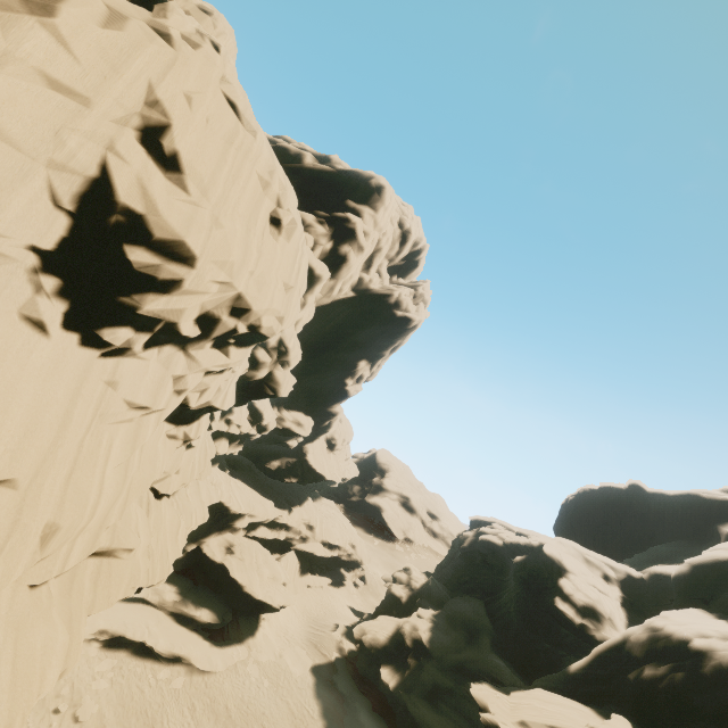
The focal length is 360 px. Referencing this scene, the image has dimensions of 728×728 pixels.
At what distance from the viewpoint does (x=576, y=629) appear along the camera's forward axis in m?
28.7

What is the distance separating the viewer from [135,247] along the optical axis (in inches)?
396

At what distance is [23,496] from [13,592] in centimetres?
190

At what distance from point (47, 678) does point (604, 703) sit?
31736 millimetres

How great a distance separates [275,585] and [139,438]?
29718 mm

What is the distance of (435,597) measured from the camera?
3906 cm

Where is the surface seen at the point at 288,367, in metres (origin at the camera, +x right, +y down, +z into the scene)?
(-5.53, 0.29, 26.61)

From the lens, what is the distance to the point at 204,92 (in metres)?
12.1

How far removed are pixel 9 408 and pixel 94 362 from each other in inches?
108

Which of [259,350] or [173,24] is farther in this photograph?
[259,350]

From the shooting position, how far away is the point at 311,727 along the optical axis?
86.6 feet

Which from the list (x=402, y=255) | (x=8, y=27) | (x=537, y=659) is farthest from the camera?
(x=402, y=255)

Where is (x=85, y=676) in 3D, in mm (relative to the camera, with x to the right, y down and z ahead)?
(-17633, 19797, 23078)

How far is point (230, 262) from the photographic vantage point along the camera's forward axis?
40.5ft

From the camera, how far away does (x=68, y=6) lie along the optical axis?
314 inches

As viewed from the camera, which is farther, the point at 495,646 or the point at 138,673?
the point at 495,646

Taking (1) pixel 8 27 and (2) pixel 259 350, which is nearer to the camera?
(1) pixel 8 27

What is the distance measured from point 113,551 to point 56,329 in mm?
6608

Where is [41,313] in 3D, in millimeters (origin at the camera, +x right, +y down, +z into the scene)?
(-7814, -1227, 8820)

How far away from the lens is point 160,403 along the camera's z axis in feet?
39.8

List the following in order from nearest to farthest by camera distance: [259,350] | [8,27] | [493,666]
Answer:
[8,27] < [259,350] < [493,666]

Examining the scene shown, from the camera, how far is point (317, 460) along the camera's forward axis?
167 ft

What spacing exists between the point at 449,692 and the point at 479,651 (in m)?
5.56
